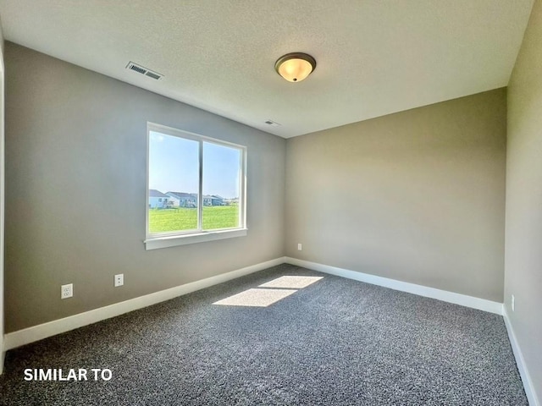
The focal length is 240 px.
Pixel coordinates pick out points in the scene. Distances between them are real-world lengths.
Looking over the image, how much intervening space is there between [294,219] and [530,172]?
324cm

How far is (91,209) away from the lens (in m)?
2.32

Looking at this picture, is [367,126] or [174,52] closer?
[174,52]

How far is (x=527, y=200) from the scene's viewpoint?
171cm

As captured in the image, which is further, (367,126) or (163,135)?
(367,126)

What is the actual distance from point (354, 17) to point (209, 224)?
9.45 feet

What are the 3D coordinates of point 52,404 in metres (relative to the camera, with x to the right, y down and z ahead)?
(-1.29, 1.19, 1.39)

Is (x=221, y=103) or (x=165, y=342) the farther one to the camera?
(x=221, y=103)

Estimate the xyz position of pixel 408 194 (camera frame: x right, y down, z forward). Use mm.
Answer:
(1874, -110, 3213)

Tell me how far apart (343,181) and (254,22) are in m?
2.72

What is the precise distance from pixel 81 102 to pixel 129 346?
227 centimetres

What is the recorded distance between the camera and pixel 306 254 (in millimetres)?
4344

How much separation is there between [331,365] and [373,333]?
0.67m

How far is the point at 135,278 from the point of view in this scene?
264cm

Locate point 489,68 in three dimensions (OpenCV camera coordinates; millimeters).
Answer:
(2026, -1250, 2184)

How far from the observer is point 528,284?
1613 mm

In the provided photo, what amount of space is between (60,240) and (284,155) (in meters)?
3.57

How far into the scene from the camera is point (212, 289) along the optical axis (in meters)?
3.22

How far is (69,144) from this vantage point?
7.21ft

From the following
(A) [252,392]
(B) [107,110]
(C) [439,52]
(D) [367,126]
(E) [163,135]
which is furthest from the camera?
(D) [367,126]

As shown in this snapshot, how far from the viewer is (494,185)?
8.56 feet

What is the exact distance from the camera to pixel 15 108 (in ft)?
6.35

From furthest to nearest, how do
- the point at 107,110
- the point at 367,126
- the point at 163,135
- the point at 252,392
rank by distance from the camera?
the point at 367,126, the point at 163,135, the point at 107,110, the point at 252,392
